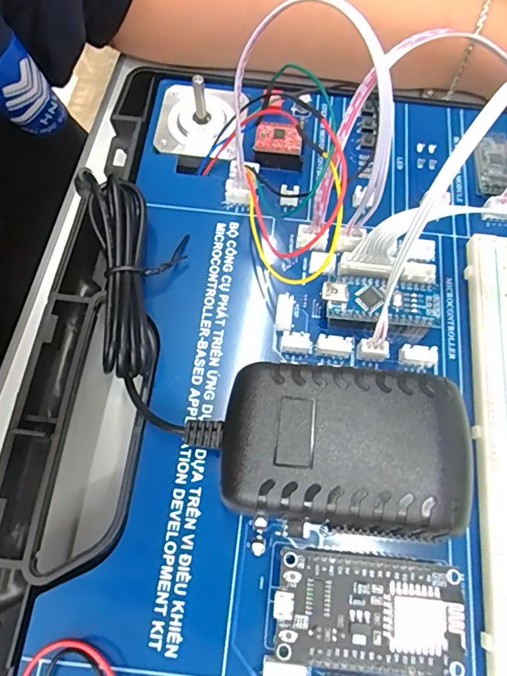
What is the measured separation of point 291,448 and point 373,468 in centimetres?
2.5

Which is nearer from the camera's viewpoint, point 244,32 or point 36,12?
point 36,12

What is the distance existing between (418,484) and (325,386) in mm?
39

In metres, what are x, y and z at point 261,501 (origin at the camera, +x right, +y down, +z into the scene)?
(0.003, 0.049, 0.148)

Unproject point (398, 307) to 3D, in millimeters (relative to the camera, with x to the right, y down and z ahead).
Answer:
(56, -12, 187)

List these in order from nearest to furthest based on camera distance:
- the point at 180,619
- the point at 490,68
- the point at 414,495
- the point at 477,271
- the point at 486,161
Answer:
the point at 414,495 < the point at 180,619 < the point at 477,271 < the point at 486,161 < the point at 490,68

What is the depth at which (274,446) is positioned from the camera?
0.149 metres

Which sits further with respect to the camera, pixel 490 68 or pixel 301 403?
pixel 490 68

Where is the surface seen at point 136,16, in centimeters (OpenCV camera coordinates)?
(-6.4, -17.5, 26.4)

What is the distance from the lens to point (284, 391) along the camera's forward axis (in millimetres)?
156

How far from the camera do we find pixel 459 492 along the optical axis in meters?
0.144

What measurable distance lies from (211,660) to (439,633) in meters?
0.072

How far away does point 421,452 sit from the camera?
146 mm

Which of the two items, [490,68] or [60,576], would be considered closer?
[60,576]

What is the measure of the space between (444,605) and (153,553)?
96mm

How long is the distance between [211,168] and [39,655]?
19.9 centimetres

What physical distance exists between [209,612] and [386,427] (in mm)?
86

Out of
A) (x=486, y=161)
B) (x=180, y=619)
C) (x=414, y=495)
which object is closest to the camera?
(x=414, y=495)

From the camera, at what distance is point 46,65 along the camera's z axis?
25.3 cm

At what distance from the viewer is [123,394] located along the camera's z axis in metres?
0.228

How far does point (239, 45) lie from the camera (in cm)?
25.6

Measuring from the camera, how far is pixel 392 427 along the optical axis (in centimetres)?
14.8

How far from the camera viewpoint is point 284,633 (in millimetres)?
149
